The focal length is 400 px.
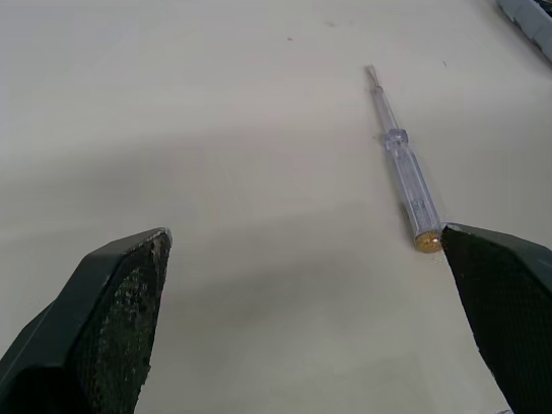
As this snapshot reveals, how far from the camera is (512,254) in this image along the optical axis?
0.243 feet

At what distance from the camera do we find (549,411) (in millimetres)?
65

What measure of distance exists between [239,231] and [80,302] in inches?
4.07

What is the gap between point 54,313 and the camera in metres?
0.061

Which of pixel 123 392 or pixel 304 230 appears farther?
pixel 304 230

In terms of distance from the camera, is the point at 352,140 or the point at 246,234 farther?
the point at 352,140

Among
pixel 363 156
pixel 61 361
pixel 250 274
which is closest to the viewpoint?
pixel 61 361

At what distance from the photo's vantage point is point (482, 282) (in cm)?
8.4

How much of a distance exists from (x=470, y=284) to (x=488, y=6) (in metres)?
0.317

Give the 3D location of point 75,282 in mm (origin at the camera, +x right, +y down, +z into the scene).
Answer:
(-34, 13, 67)

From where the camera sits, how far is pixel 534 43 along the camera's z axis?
28.7 centimetres

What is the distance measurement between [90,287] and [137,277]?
1.4 centimetres

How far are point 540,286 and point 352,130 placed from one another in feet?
0.509

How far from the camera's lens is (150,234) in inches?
3.69

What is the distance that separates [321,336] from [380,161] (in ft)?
0.315

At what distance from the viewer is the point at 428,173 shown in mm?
203

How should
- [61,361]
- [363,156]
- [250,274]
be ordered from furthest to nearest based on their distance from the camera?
[363,156]
[250,274]
[61,361]

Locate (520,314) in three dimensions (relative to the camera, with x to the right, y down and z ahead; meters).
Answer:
(0.044, 0.019, 0.072)

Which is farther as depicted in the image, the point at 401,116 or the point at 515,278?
the point at 401,116

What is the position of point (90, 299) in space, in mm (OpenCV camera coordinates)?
(-29, 15, 63)

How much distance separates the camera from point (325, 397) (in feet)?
0.458

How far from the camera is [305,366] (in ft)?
0.467
